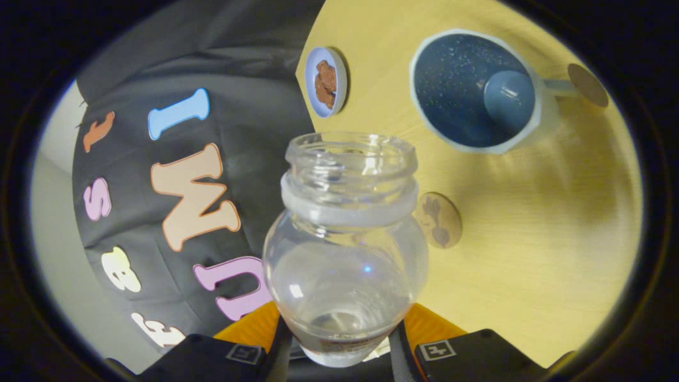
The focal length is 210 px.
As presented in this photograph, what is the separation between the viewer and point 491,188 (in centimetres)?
19.2

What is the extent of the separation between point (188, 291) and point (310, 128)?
2.855 feet

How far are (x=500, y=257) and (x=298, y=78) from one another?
0.73 meters

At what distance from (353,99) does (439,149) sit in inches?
9.03

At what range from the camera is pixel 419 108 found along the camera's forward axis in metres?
0.14

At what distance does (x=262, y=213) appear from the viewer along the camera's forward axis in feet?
2.25

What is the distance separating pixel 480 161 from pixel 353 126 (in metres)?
0.28

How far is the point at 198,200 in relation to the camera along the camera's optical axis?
2.024 feet

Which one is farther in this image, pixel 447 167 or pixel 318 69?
pixel 318 69

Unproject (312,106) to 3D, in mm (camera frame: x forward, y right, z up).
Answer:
(518, -71, 262)

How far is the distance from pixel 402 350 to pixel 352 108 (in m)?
0.44

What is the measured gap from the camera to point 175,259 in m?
0.56

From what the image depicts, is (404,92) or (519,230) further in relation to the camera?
(404,92)

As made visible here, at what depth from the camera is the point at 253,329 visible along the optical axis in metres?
0.08

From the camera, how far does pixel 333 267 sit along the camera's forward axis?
0.07 meters

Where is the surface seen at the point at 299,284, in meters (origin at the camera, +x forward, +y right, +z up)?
(0.068, -0.015, -0.039)

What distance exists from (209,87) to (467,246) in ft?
3.32

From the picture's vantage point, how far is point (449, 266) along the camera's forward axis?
0.909 ft

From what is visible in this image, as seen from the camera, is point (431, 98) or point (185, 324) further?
point (185, 324)

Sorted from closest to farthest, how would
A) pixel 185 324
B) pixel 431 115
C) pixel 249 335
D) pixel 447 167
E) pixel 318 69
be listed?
pixel 249 335 → pixel 431 115 → pixel 447 167 → pixel 318 69 → pixel 185 324

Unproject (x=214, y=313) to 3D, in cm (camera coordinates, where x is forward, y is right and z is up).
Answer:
(59.0, -51.4, -54.8)

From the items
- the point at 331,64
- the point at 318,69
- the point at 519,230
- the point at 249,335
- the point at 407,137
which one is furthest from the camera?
the point at 318,69

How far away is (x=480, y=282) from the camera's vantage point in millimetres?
220
